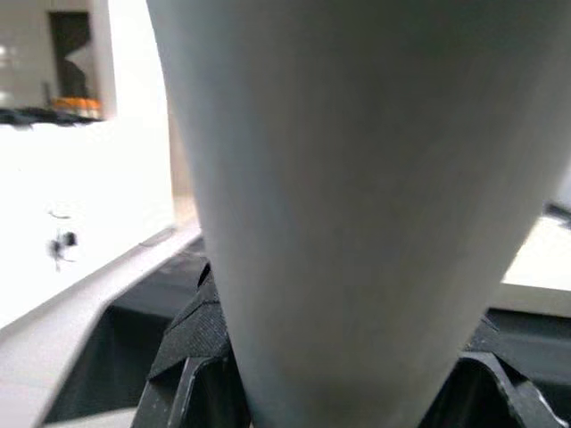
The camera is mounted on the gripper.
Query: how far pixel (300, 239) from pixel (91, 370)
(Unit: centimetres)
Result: About 37.4 centimetres
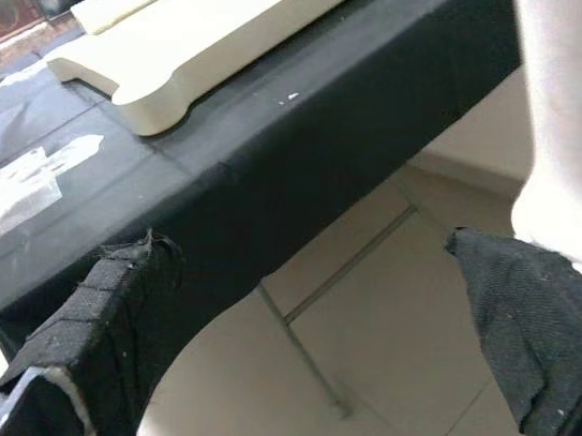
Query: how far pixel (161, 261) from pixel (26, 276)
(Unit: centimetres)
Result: About 22.3 centimetres
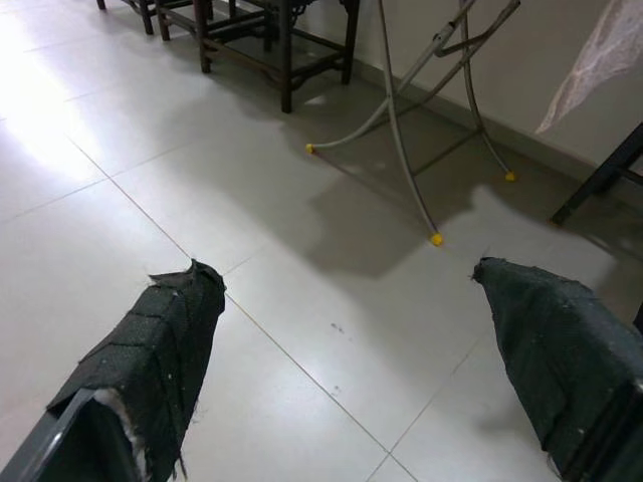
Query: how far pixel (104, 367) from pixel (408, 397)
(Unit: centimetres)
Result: About 93.1 centimetres
